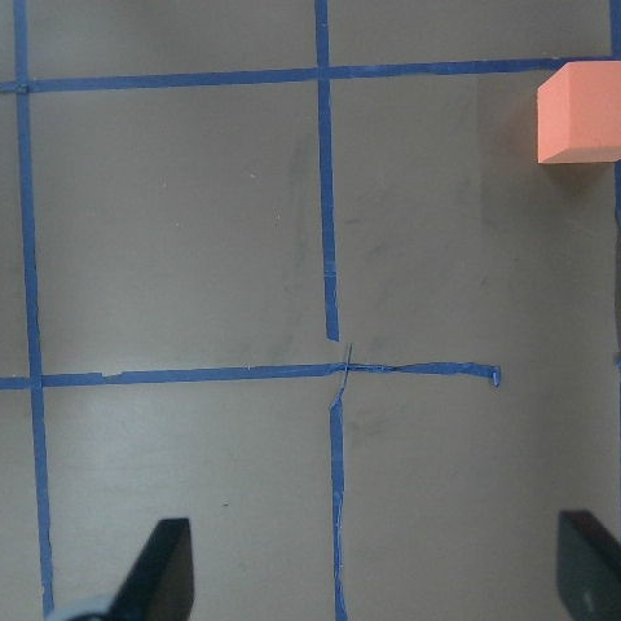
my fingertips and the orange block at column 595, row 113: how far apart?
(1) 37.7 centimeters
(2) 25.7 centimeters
1
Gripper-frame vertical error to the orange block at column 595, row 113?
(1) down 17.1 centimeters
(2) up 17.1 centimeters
2
